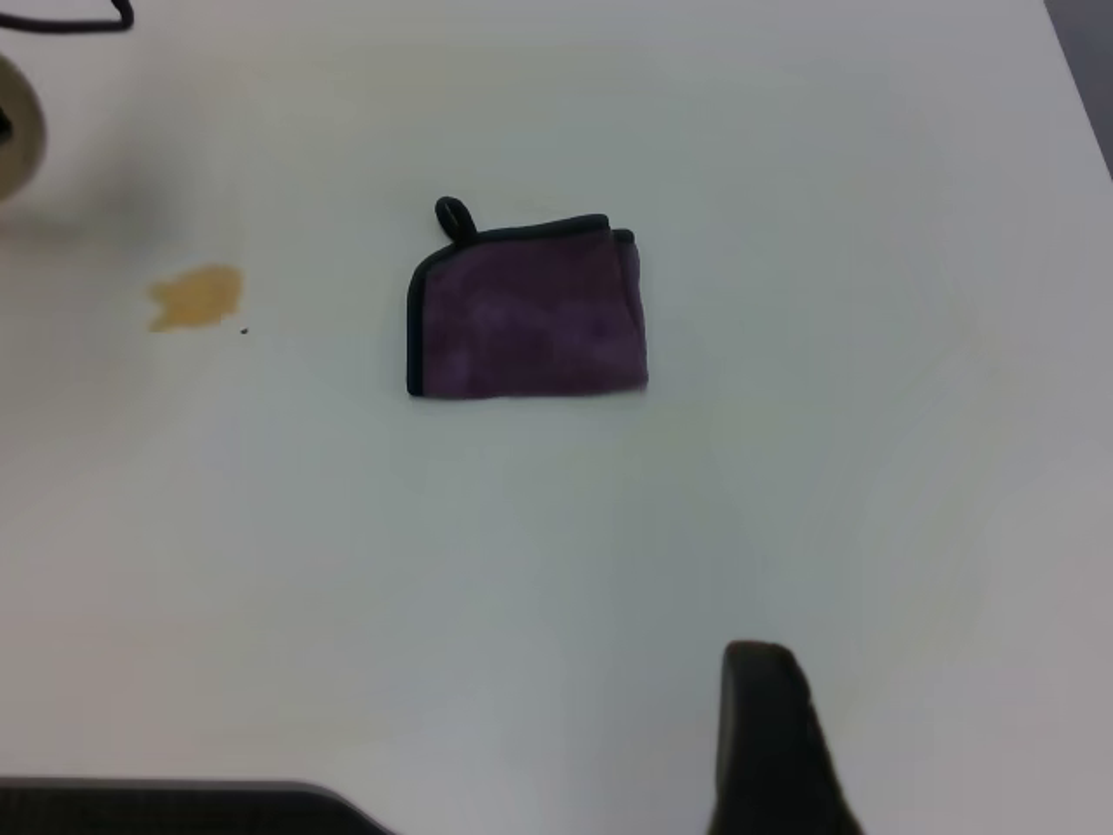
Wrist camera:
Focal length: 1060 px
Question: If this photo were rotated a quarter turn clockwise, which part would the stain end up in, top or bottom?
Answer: Top

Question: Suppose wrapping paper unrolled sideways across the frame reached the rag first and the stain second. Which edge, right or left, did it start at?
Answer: Right

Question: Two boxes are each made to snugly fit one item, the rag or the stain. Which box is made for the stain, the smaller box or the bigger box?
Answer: The smaller box

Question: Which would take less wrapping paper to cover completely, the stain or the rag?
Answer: The stain

